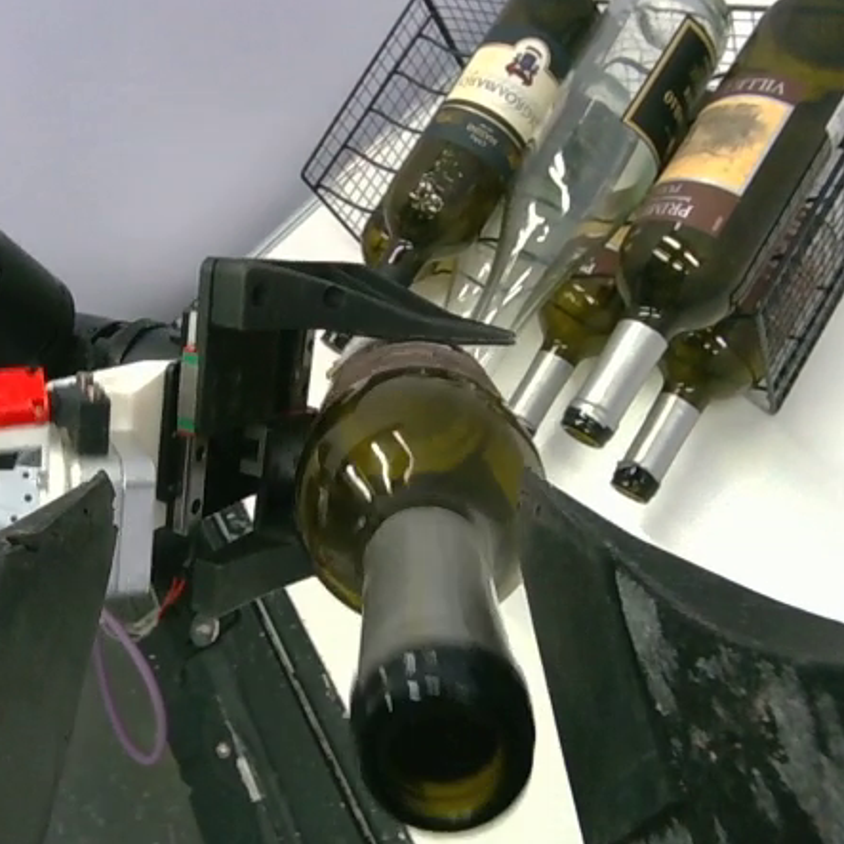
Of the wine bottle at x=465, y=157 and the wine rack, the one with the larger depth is the wine rack.
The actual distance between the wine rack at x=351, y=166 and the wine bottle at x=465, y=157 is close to 328 mm.
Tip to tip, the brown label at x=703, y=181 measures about 100 mm.
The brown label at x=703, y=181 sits 398 mm from the camera.
